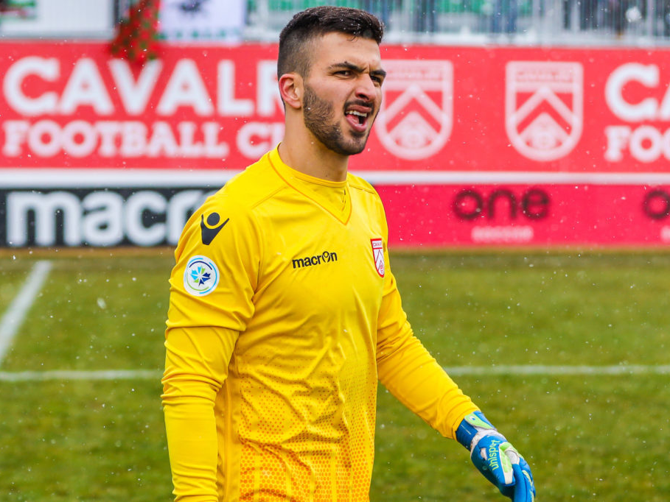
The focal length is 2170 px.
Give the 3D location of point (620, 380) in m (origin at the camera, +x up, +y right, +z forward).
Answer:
(-0.97, 2.14, 16.20)

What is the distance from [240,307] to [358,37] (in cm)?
73

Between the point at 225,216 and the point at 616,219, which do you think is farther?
the point at 616,219

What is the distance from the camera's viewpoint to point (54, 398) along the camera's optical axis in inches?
589

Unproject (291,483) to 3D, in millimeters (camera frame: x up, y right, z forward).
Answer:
(-552, -103, 5130)

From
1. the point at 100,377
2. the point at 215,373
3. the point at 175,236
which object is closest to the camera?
the point at 215,373

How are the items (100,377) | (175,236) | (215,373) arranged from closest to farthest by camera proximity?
(215,373)
(100,377)
(175,236)

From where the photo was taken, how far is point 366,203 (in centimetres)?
573

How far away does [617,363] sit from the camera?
17.2m

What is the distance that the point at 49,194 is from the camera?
1810 centimetres

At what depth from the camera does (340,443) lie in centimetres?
538

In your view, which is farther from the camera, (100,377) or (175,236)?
(175,236)

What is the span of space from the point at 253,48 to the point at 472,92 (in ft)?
6.00

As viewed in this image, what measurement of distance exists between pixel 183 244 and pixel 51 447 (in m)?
8.09

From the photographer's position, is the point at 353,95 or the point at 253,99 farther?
the point at 253,99

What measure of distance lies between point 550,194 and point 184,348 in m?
13.9

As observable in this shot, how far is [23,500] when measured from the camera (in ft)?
36.4

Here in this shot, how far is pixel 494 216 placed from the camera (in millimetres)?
18459

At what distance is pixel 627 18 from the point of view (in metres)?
20.5

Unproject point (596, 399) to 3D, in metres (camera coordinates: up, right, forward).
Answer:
(-1.04, 1.83, 15.15)

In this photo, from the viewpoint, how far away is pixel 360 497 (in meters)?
5.49

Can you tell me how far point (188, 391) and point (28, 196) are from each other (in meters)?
13.7

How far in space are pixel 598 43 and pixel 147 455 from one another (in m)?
7.68
